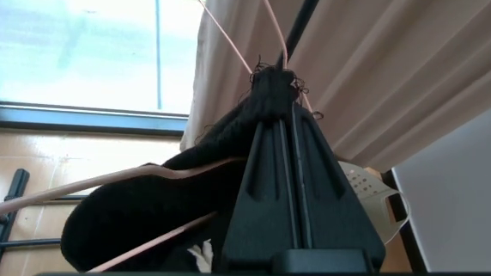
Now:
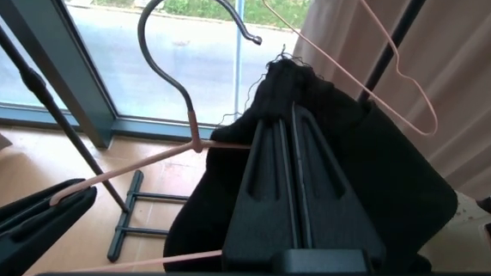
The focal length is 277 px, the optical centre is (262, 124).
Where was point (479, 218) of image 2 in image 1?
[381, 192]
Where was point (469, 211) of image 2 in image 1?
[373, 186]
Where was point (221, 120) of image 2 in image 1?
[129, 105]
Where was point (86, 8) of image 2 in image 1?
out of view
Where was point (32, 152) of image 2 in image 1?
out of view
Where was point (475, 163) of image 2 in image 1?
[379, 143]
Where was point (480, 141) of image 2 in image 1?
[383, 123]
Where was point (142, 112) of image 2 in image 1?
[23, 97]
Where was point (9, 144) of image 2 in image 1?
out of view
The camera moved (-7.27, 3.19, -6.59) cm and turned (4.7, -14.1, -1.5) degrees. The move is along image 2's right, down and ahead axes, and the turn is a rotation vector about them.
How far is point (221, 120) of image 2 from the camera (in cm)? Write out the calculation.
Same point in image 1: (129, 105)
Lens distortion: small
With the camera's turn undone = (129, 105) rotated by (-4.7, 14.1, 1.5) degrees = (206, 126)
Parallax in x = 206 - 221 = -15 px
Pixels from centre = 206 - 262 = -56 px
Depth = (focal length * move right - pixels from centre * move ahead) / parallax = (277 * (-7.27) - (-56) * (-6.59)) / (-15) = (-2013.79 - 369.04) / (-15) = -2382.83 / (-15) = 158.9 cm
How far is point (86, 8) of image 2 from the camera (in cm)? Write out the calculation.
Same point in image 1: out of view, so can't triangulate
Depth by eye ~ 102.7 cm
